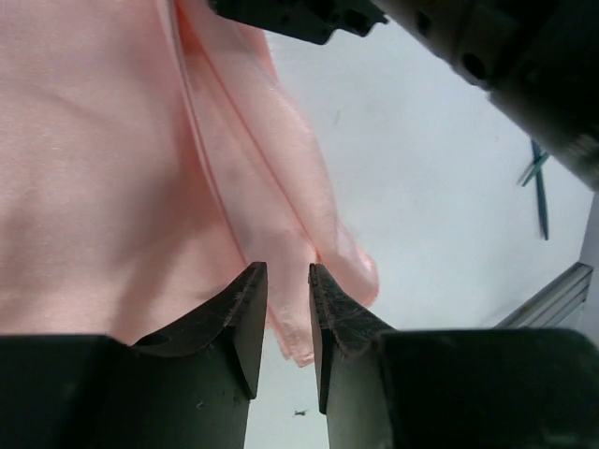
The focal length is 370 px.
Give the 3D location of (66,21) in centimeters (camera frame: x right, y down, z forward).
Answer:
(-8.8, -7.8, 13.5)

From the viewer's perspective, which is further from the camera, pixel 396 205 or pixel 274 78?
pixel 396 205

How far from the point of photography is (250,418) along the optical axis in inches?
2.60

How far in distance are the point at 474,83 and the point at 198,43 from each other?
0.134 meters

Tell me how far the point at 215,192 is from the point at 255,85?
0.056 metres

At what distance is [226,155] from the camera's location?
18.2 cm

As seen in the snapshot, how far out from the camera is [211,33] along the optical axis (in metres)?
0.161

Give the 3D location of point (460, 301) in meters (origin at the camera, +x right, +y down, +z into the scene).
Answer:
(0.165, 0.075, 0.382)

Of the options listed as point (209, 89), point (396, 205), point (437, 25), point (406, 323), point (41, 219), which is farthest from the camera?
point (406, 323)

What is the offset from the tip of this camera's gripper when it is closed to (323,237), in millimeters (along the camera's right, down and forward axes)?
(18, -12, 64)

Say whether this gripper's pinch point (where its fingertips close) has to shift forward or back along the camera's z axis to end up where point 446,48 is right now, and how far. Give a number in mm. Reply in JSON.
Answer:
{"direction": "back", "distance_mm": 83}

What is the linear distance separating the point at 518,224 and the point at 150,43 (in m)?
0.410

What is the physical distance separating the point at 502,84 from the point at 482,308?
41.4 cm

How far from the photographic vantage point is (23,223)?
0.142m

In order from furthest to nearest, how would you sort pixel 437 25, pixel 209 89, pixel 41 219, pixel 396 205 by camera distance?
pixel 396 205 > pixel 209 89 > pixel 41 219 > pixel 437 25

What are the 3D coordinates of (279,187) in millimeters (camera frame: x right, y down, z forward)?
(-12, -23, 199)

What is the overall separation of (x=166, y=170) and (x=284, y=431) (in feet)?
0.714

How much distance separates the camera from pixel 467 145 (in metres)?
0.311

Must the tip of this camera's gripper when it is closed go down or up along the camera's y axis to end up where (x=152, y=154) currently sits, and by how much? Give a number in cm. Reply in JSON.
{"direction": "up", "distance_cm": 4.9}

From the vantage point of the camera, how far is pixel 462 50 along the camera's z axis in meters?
0.064

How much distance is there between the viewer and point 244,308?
0.098 meters

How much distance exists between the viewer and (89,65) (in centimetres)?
14.2

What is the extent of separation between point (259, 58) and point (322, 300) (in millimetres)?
134

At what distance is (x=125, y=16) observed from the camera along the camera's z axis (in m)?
0.145

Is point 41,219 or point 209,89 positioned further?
point 209,89

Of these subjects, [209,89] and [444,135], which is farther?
[444,135]

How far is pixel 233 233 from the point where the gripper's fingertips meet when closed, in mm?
55
